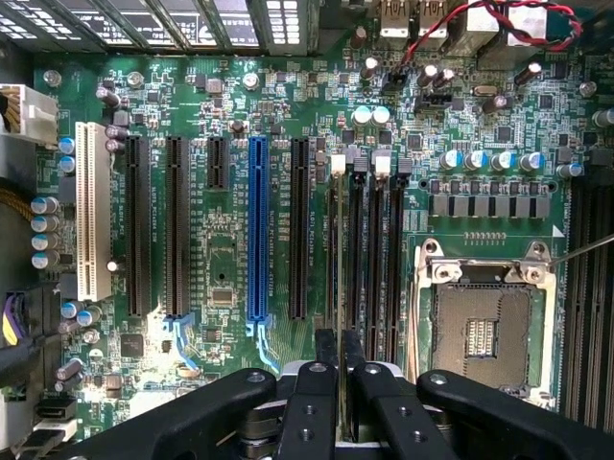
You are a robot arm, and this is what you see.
Looking at this photo, is pixel 438,177 farther from the camera than pixel 257,380? True or false?
Answer:
true
